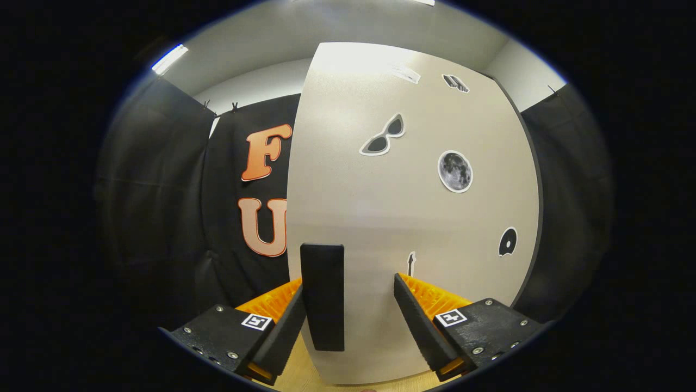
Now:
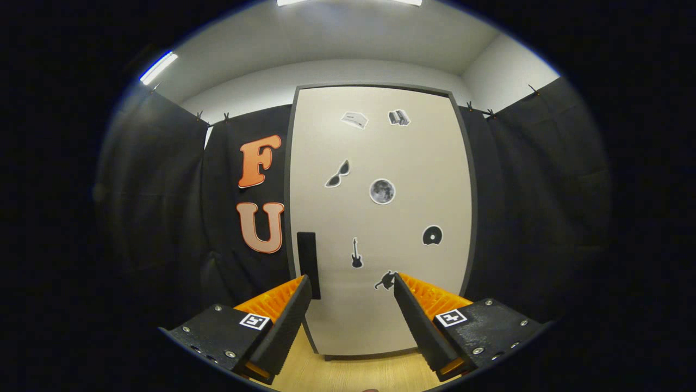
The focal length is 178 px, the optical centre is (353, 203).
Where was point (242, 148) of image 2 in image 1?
[249, 138]
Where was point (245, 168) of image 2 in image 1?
[250, 159]
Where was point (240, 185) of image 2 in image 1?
[243, 178]
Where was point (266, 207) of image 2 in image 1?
[271, 203]
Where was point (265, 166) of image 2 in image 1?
[272, 158]
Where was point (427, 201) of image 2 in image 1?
[493, 194]
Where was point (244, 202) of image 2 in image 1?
[247, 197]
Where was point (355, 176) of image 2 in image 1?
[397, 151]
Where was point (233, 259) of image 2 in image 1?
[232, 260]
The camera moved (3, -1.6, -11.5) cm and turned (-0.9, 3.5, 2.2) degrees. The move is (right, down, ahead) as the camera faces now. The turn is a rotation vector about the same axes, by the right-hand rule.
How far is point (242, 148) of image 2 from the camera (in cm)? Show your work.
Same point in image 1: (249, 138)
Lens distortion: too large to triangulate
Depth by eye ≈ 84.2 cm
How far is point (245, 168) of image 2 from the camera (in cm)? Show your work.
Same point in image 1: (250, 159)
Lens distortion: too large to triangulate
Depth by eye ≈ 83.3 cm
